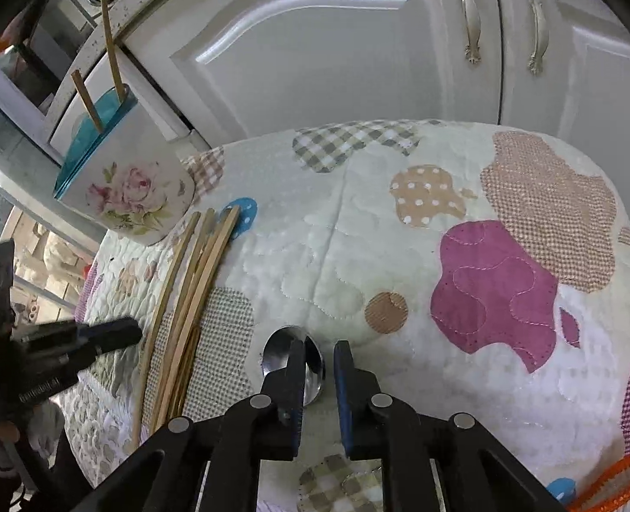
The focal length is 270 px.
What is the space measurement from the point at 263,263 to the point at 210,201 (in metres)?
0.098

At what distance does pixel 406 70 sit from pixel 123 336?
0.357 m

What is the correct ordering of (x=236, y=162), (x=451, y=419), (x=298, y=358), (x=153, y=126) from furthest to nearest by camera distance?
(x=236, y=162) > (x=153, y=126) > (x=298, y=358) > (x=451, y=419)

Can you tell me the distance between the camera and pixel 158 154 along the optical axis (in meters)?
0.191

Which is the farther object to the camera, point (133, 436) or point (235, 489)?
point (133, 436)

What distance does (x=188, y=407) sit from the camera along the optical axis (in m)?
0.135

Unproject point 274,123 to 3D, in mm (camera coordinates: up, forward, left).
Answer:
(188, 343, 56)

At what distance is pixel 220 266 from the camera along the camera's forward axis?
180 mm

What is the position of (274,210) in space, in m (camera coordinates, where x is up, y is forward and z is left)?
(0.032, 0.187, 0.028)

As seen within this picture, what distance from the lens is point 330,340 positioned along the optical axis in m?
0.129

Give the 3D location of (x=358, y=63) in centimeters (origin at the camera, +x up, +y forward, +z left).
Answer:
(21.2, 23.3, -4.6)

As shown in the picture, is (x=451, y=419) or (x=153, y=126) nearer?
(x=451, y=419)

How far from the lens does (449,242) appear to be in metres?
0.132

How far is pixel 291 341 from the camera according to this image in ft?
0.398

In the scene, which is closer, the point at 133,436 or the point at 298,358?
the point at 298,358

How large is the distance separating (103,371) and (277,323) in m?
0.198

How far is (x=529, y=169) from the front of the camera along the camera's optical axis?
13.2cm

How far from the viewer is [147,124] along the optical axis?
17.4 cm

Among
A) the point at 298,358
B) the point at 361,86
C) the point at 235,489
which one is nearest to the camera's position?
the point at 235,489

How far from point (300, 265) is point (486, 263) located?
4.18 inches

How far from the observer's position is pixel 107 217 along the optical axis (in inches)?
7.02

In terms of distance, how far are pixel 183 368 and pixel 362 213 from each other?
5.95 inches

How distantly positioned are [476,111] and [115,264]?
1.501 feet
